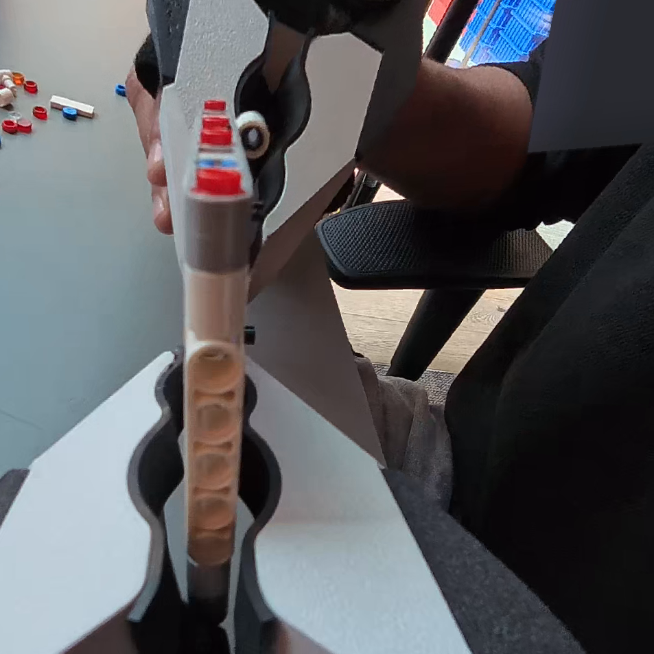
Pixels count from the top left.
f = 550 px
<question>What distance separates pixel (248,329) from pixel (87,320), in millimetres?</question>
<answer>~68 millimetres</answer>
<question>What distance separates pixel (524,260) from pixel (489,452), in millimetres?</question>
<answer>~177 millimetres</answer>
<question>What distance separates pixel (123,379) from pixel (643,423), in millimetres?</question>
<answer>~240 millimetres</answer>
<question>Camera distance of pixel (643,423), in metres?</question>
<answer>Estimated at 0.291 metres.</answer>
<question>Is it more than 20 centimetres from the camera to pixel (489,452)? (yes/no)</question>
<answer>Yes.</answer>
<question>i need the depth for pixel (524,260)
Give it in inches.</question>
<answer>That's 19.0 inches.</answer>
